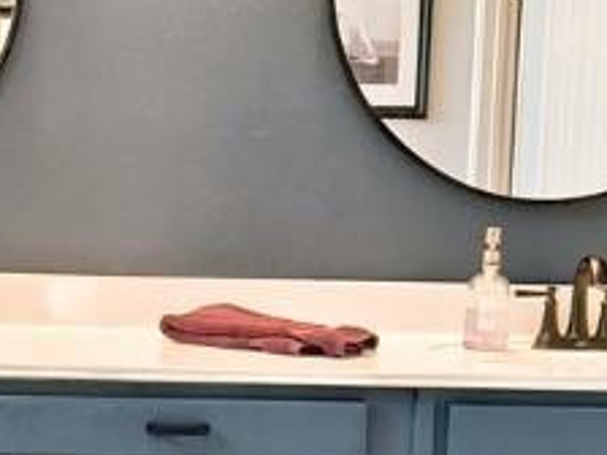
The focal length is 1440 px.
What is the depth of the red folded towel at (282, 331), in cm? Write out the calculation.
Opposite edges: (159, 321), (379, 340)
Physical size ≈ 37.2 cm
Size in the image = sqrt((379 - 159)^2 + (340 - 321)^2) = 221 px
Depth = focal length * physical size / size in the image = 1440 * 37.2 / 221 = 242.4 cm
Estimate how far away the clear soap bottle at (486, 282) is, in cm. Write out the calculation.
Opposite edges: (491, 225), (485, 352)
Physical size ≈ 22.5 cm
Size in the image = sqrt((491 - 485)^2 + (352 - 225)^2) = 127 px
Depth = focal length * physical size / size in the image = 1440 * 22.5 / 127 = 255.1 cm
